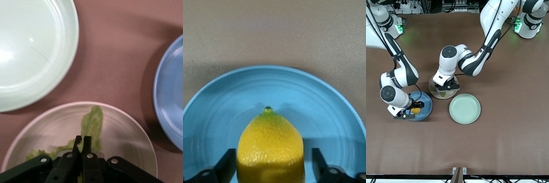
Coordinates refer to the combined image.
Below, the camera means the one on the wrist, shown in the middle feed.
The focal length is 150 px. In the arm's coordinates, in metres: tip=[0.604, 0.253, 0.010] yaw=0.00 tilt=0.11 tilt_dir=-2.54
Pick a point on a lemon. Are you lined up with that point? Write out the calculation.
Lemon: at (270, 150)
Spot straight below the gripper: (276, 145)
Error right in the image ≈ 0.005 m (as if seen from straight overhead; perspective puts the point's pixel left of the landing spot)
Error up in the image ≈ 0.030 m (as if seen from straight overhead; perspective puts the point's pixel below the landing spot)
Image right, in the arm's axes = (cos(yaw), sin(yaw)) = (cos(0.00), sin(0.00)) = (1.000, 0.000)
Image up, in the arm's axes = (-sin(yaw), cos(yaw)) = (0.000, 1.000)
Move = error right * image right + error up * image up = 0.005 * (1.000, 0.000) + 0.030 * (0.000, 1.000) = (0.005, 0.030) m
New position = tip + move = (0.604, 0.253) + (0.005, 0.030) = (0.609, 0.283) m
Length of the move = sqrt(0.005^2 + 0.030^2) = 0.030 m
Lined up (within 0.02 m)? 0.030 >= 0.02, so no
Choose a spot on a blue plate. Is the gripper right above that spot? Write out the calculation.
Blue plate: at (208, 108)
Spot straight below the gripper: (276, 145)
Error right in the image ≈ -0.068 m
Error up in the image ≈ 0.049 m
Image right, in the arm's axes = (cos(yaw), sin(yaw)) = (cos(0.00), sin(0.00)) = (1.000, 0.000)
Image up, in the arm's axes = (-sin(yaw), cos(yaw)) = (0.000, 1.000)
Move = error right * image right + error up * image up = -0.068 * (1.000, 0.000) + 0.049 * (0.000, 1.000) = (-0.068, 0.049) m
New position = tip + move = (0.604, 0.253) + (-0.068, 0.049) = (0.536, 0.302) m
Length of the move = sqrt((-0.068)^2 + 0.049^2) = 0.084 m
Lined up (within 0.02 m)? 0.084 >= 0.02, so no
